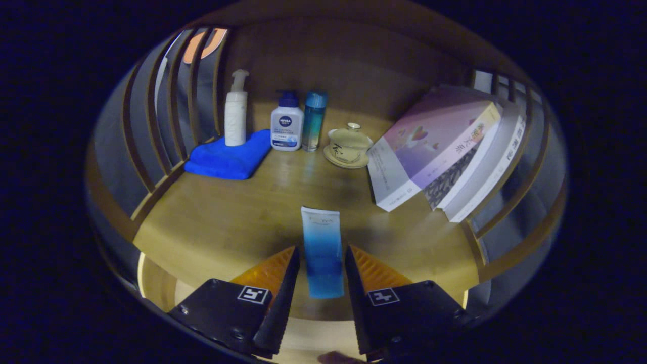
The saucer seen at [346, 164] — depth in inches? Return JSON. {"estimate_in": 11.2}
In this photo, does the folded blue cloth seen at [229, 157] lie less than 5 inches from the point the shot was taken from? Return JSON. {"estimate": false}
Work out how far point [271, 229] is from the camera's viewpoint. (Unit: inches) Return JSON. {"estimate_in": 6.8}
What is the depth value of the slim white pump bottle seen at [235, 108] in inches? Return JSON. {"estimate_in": 9.2}
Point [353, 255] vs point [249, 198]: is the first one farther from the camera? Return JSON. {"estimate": false}
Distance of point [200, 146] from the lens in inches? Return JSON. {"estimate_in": 8.7}
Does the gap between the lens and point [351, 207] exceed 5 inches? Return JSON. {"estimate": true}
